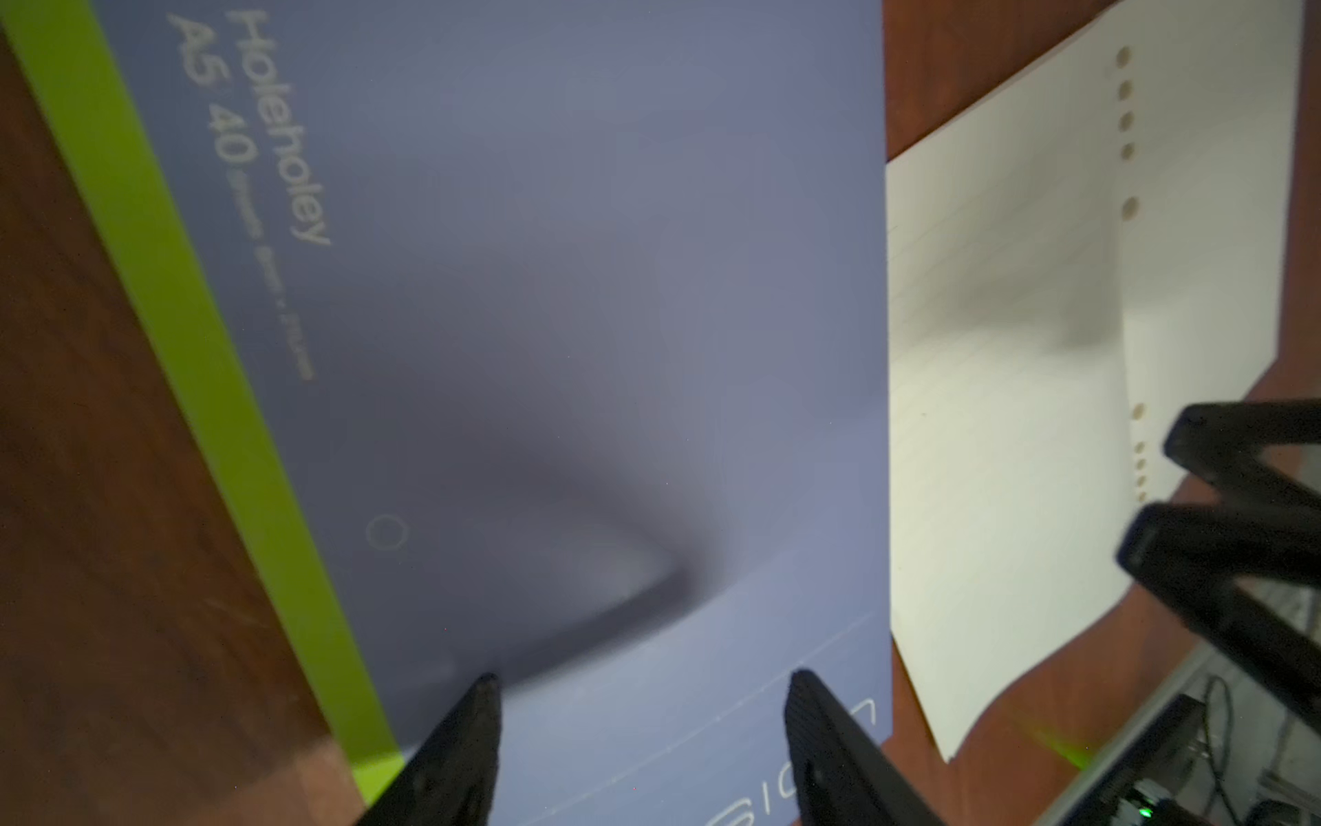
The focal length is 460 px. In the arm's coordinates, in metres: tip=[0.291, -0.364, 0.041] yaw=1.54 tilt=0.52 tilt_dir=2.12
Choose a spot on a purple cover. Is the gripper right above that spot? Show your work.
Purple cover: pixel (572, 287)
Going straight down, the gripper lands at: (613, 620)
Gap right in the picture ~ -0.008 m
Gap up in the picture ~ 0.075 m
Picture right, in the arm's axes = (cos(yaw), sin(yaw)) = (cos(1.54), sin(1.54)) = (0.031, 1.000)
Picture up, in the arm's axes = (-sin(yaw), cos(yaw)) = (-1.000, 0.031)
Move = gap right * picture right + gap up * picture up = -0.008 * (0.031, 1.000) + 0.075 * (-1.000, 0.031) = (-0.075, -0.006) m
Target = tip + move = (0.291, -0.364) + (-0.075, -0.006) = (0.216, -0.370) m
Distance to move = sqrt((-0.075)**2 + (-0.006)**2) = 0.075 m
Lined up (within 0.02 m)? 0.075 >= 0.02, so no
